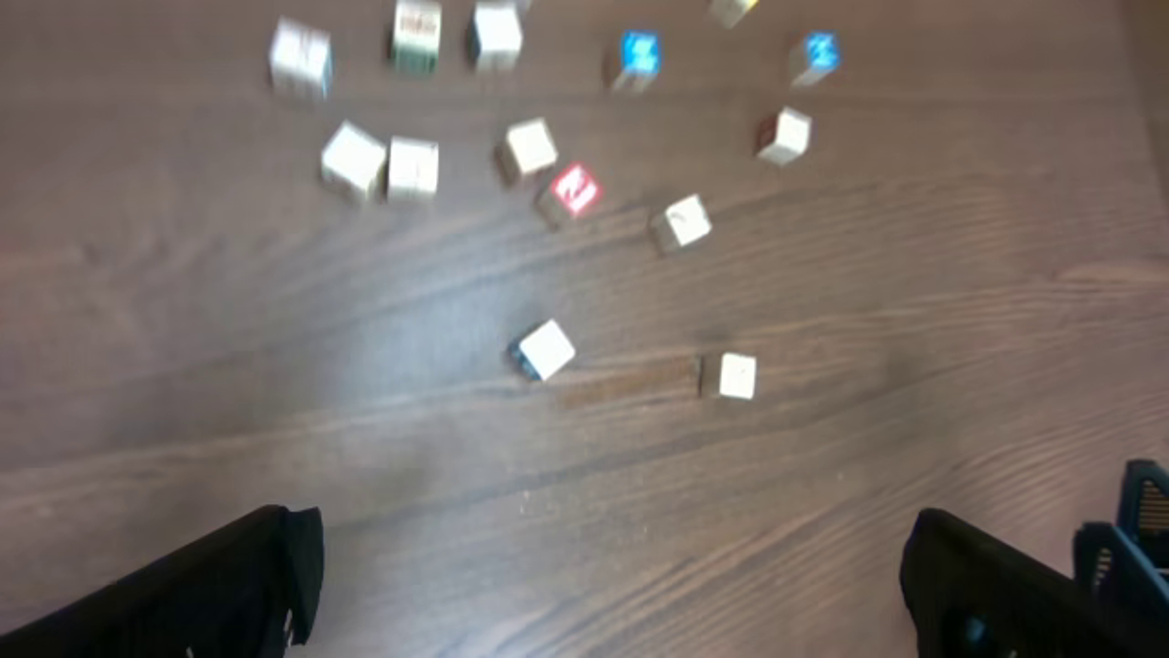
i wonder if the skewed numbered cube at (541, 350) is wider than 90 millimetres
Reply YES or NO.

NO

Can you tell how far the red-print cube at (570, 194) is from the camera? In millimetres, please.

428 millimetres

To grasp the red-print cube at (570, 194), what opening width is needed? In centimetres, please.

4.5 centimetres

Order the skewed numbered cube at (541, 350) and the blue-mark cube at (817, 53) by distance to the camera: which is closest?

the skewed numbered cube

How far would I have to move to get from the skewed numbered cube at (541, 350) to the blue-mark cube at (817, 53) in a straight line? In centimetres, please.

37.8 centimetres

